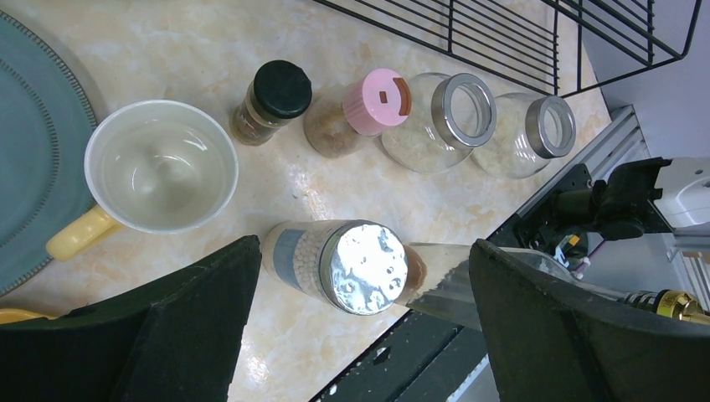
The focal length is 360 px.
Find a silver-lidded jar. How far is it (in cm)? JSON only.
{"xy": [336, 259], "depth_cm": 20.9}
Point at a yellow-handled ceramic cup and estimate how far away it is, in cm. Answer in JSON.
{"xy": [161, 167], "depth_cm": 30.0}
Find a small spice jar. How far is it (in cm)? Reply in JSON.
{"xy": [277, 100], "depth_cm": 24.4}
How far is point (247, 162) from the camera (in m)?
0.336
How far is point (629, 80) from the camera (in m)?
0.662
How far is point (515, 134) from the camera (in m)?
0.399
